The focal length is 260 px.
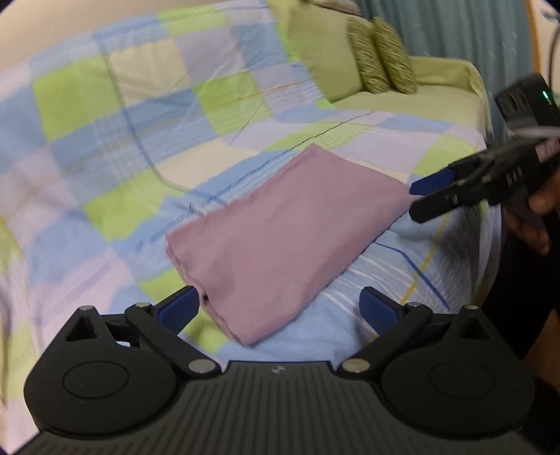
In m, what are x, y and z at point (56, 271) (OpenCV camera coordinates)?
(-0.351, 0.067, 0.297)

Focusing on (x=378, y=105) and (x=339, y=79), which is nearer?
(x=378, y=105)

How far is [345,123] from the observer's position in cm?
52.5

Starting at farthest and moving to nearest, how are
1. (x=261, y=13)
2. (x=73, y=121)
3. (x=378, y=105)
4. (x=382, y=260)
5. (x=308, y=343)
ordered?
1. (x=378, y=105)
2. (x=261, y=13)
3. (x=73, y=121)
4. (x=382, y=260)
5. (x=308, y=343)

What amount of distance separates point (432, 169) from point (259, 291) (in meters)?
0.275

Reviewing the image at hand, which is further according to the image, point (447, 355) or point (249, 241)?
point (249, 241)

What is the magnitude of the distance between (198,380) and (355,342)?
0.123m

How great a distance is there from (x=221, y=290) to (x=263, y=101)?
576 mm

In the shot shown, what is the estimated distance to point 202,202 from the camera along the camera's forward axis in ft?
1.187

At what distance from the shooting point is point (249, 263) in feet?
0.746

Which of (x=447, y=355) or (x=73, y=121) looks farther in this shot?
(x=73, y=121)

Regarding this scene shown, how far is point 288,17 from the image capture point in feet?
2.070

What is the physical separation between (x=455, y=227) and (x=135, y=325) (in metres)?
0.265

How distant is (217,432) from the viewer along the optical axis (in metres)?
0.039

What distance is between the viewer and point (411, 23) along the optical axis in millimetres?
1049

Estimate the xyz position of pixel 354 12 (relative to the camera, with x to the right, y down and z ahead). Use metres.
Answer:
(0.384, -1.103, 0.963)

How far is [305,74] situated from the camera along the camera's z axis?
696 millimetres

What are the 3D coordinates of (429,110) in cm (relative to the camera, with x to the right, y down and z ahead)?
(47.3, -37.4, 67.2)

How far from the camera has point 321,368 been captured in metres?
0.062

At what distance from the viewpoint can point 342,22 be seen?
83.6cm

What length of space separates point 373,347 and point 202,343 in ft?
0.458

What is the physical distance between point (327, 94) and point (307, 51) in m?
0.180

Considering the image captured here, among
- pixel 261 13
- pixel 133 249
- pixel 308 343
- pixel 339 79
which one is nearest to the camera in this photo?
pixel 308 343
